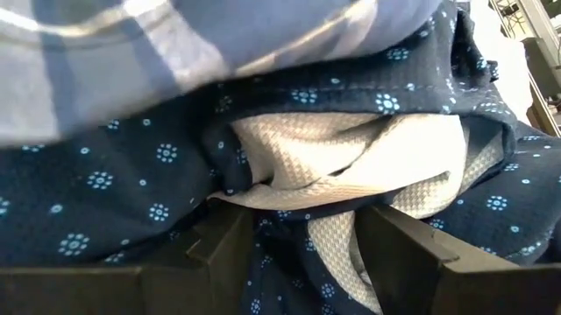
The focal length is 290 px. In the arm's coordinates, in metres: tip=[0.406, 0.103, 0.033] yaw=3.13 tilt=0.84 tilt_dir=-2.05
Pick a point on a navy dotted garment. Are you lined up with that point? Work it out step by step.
Navy dotted garment: pixel (289, 262)
Where the gripper would land if lowered straight down: (304, 207)
Gap right in the picture ≈ -0.003 m
Gap up in the picture ≈ -0.020 m
Picture right, in the arm's axes = (cos(yaw), sin(yaw)) = (cos(3.13), sin(3.13)) = (-1.000, 0.012)
Picture up, in the arm's axes = (-sin(yaw), cos(yaw)) = (-0.012, -1.000)
Move = gap right * picture right + gap up * picture up = -0.003 * (-1.000, 0.012) + (-0.020) * (-0.012, -1.000) = (0.003, 0.020) m
Goal = tip + move = (0.406, 0.103) + (0.003, 0.020) = (0.409, 0.123) m
Length of the move = sqrt(0.003^2 + 0.020^2) = 0.02022 m
Lined up (within 0.02 m)? 0.02022 >= 0.02, so no
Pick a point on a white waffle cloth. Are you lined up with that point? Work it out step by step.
White waffle cloth: pixel (337, 254)
Where the gripper would land if lowered straight down: (304, 207)
Gap right in the picture ≈ 0.004 m
Gap up in the picture ≈ -0.018 m
Picture right, in the arm's axes = (cos(yaw), sin(yaw)) = (cos(3.13), sin(3.13)) = (-1.000, 0.012)
Picture up, in the arm's axes = (-sin(yaw), cos(yaw)) = (-0.012, -1.000)
Move = gap right * picture right + gap up * picture up = 0.004 * (-1.000, 0.012) + (-0.018) * (-0.012, -1.000) = (-0.004, 0.018) m
Goal = tip + move = (0.406, 0.103) + (-0.004, 0.018) = (0.402, 0.121) m
Length of the move = sqrt((-0.004)^2 + 0.018^2) = 0.018 m
Lined up (within 0.02 m)? 0.018 < 0.02, so yes
